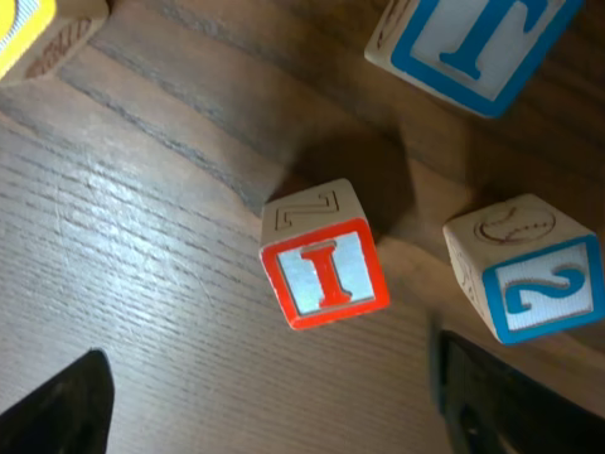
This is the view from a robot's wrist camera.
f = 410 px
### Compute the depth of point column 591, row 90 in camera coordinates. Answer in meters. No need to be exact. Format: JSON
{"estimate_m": 0.13}

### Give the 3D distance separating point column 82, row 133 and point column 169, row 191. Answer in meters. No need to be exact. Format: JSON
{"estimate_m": 0.03}

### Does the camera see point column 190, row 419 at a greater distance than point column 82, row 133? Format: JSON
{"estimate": true}

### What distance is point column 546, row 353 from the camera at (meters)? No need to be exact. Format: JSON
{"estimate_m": 0.17}

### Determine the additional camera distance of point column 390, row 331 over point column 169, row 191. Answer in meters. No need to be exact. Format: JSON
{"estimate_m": 0.03}

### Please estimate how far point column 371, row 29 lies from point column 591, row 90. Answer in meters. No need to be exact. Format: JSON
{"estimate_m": 0.07}

